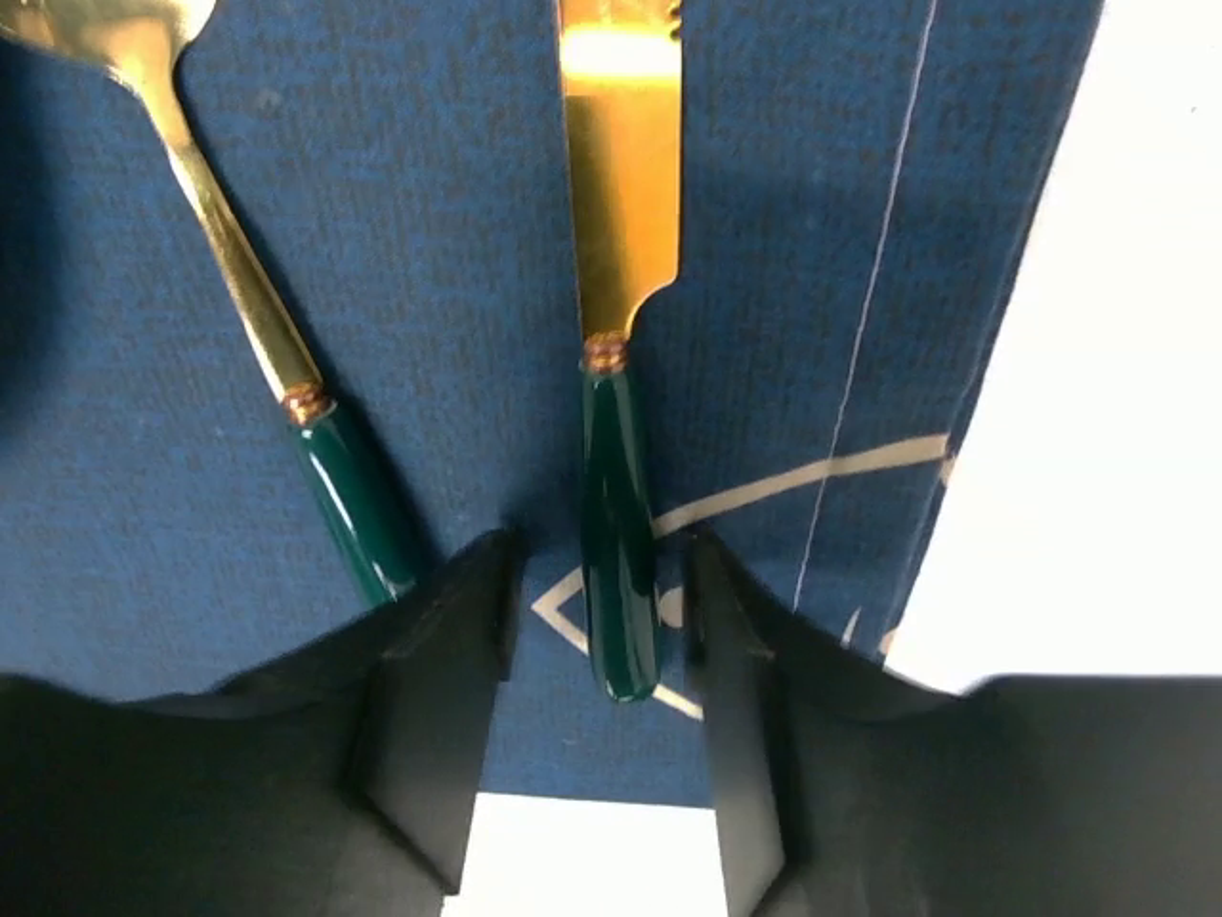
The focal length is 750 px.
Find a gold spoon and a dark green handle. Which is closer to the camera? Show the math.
Gold spoon: pixel (134, 39), depth ~ 10.1 cm
Dark green handle: pixel (617, 524), depth ~ 13.5 cm
Compare the depths: 10.1 < 13.5
Closer to the camera: gold spoon
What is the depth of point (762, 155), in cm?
10.5
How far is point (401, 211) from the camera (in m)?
0.113
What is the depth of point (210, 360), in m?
0.130
